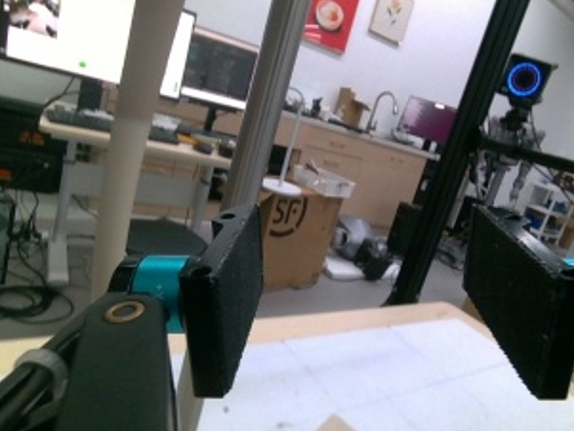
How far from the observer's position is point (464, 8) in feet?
11.968

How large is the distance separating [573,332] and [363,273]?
2.541 meters

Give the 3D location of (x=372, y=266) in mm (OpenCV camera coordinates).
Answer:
(534, 314, 2531)

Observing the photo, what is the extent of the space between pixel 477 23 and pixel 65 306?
4022mm

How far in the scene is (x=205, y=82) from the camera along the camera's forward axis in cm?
187.2

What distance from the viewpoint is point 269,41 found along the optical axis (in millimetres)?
198

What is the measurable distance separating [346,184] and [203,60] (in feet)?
2.916

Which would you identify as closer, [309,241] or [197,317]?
[197,317]

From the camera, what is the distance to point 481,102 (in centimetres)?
136.2

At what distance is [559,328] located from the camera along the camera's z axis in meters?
0.066

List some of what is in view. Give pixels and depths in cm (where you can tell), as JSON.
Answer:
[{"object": "hanging handle", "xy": [145, 113]}, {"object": "pole", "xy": [269, 103], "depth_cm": 20.5}]

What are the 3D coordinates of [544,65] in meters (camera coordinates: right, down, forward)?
(0.744, -0.434, 1.126)

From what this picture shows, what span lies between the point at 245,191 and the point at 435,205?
139.7cm

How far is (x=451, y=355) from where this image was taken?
0.611 metres

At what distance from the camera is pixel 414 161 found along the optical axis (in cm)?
351.9

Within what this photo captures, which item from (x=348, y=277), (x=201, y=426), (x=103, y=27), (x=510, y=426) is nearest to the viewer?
(x=201, y=426)

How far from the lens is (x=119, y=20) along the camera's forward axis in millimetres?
1557

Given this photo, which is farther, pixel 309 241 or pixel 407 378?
pixel 309 241
